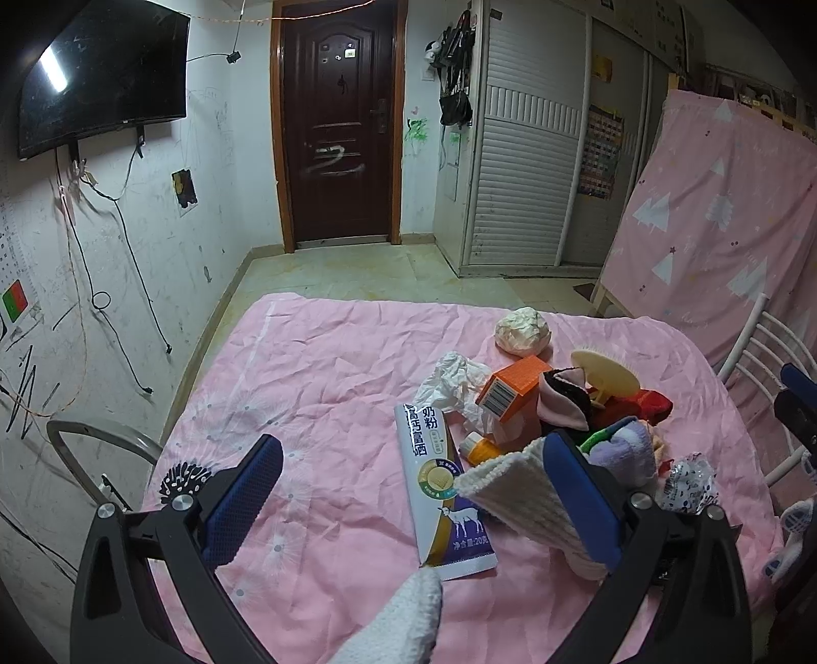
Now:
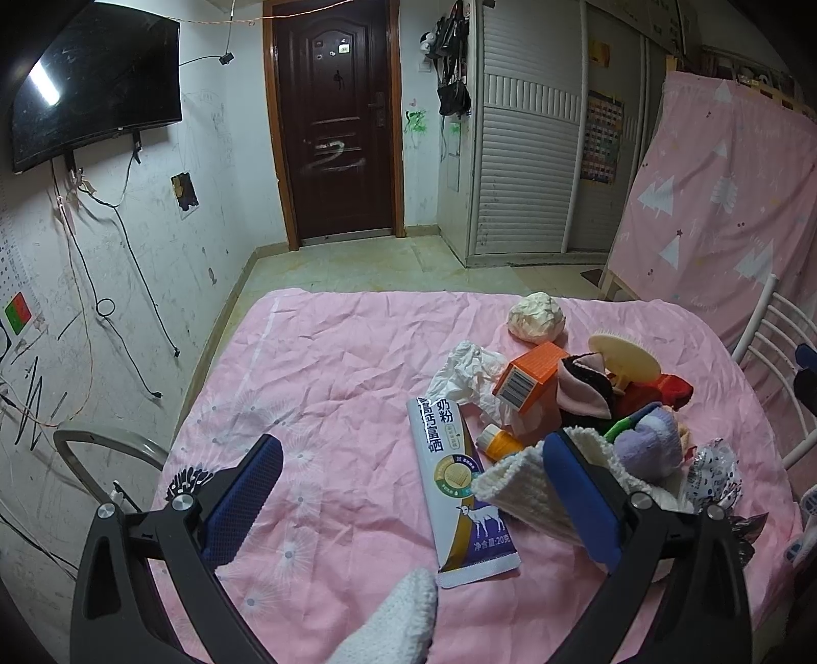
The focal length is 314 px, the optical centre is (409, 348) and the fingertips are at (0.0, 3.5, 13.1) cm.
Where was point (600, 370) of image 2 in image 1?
[580, 384]
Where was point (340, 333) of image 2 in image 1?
[333, 339]
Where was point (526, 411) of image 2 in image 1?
[507, 420]
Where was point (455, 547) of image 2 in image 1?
[435, 545]
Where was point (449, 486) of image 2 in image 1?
[431, 488]
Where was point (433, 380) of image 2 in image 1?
[421, 388]
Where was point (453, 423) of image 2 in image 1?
[437, 429]
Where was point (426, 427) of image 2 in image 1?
[411, 432]
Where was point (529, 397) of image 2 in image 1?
[509, 407]
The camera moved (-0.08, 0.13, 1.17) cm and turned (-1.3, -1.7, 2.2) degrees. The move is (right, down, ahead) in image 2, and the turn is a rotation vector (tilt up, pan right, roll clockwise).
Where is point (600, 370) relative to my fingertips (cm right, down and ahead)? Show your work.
In image 1: (580, 384)
Lens distortion: too large to triangulate
Depth: about 17.9 cm
Right of the camera: about 12.5 cm
Down from the camera: about 1.4 cm
From the fingertips = (right, down, depth) - fingertips = (12.5, 1.4, 17.9) - (0.0, 3.5, 13.1) = (12.5, -2.1, 4.8) cm
Would closing now pinch that exact spot? no
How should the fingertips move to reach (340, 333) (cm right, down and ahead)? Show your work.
In image 1: (333, 339)
Lens distortion: small
With the camera's turn undone = (333, 339) rotated by (1.3, 1.7, -2.2) degrees = (342, 335)
Disparity in x = 342 - 340 = 2 px, too small to triangulate
Depth: about 28.2 cm
Right of the camera = (x - centre x) * depth / focal length = (340 - 409) * 28.2 / 314 = -6.2 cm
Down from the camera = (y - centre y) * depth / focal length = (333 - 348) * 28.2 / 314 = -1.3 cm
From the fingertips = (right, down, depth) - fingertips = (-6.2, -1.3, 28.2) - (0.0, 3.5, 13.1) = (-6.2, -4.8, 15.1) cm
Would closing now pinch that exact spot? no
